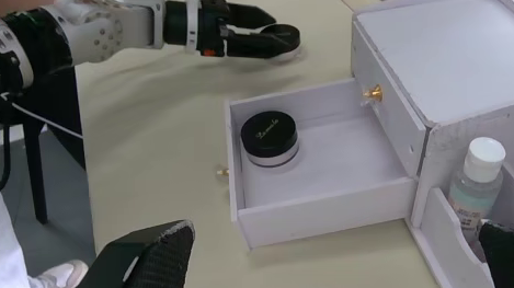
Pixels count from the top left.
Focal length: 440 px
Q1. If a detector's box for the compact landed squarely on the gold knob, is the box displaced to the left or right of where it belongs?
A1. right

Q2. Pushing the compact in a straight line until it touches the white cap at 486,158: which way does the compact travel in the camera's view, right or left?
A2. right

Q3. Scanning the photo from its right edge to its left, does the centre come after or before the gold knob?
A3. after

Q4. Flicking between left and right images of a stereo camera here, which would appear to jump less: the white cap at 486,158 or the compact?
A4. the compact

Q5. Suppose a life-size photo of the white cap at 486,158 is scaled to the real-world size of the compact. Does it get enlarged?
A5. yes

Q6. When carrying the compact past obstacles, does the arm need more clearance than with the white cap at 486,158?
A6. yes

